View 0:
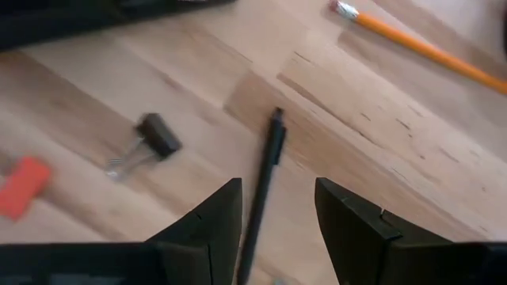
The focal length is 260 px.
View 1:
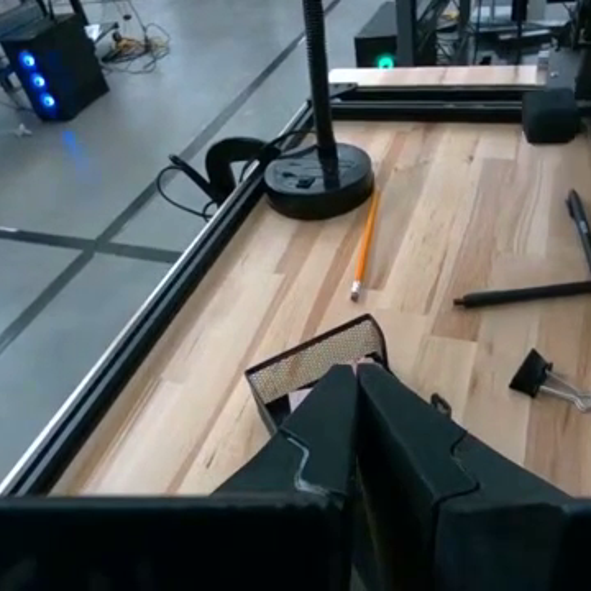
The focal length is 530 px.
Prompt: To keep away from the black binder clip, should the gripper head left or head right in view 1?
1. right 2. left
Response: 2

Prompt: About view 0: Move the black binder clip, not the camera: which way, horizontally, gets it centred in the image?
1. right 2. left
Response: 1

